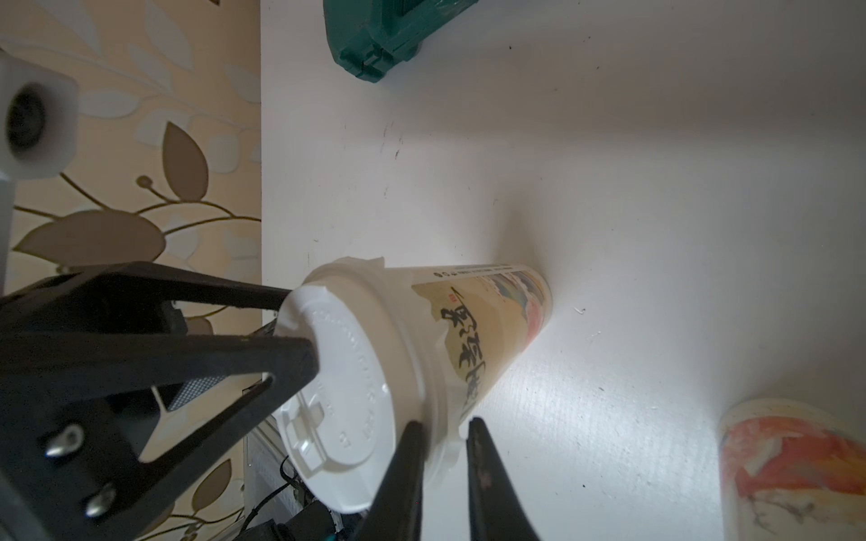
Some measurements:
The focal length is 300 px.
**Are my fingertips within 3 centimeters of the lid seen at (335, 421)?**
no

